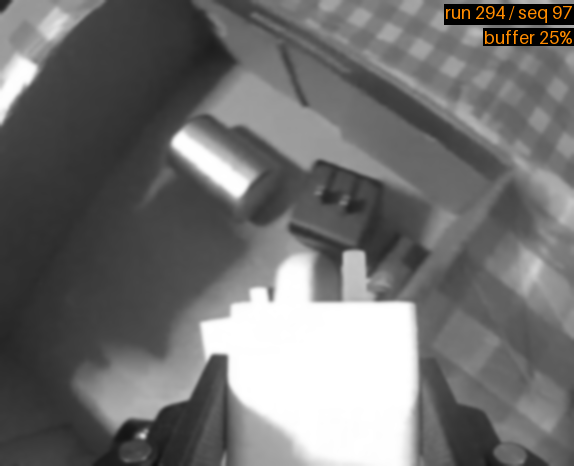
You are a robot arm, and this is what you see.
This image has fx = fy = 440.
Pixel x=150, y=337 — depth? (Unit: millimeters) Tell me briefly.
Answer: Estimated at 290mm.
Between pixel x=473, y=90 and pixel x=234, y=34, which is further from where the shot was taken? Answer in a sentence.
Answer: Pixel x=473, y=90 is further away.
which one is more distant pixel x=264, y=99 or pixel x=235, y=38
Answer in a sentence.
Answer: The farther one is pixel x=264, y=99.
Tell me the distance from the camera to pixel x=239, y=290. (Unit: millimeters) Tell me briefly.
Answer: Somewhere near 284mm.
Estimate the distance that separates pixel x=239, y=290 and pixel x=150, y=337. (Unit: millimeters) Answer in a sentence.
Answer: I'd say 73mm.
